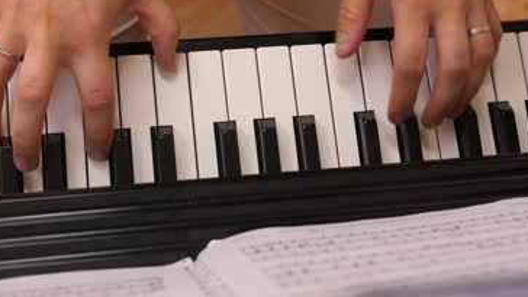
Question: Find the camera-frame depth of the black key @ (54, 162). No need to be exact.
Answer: Roughly 781 mm from the viewpoint.

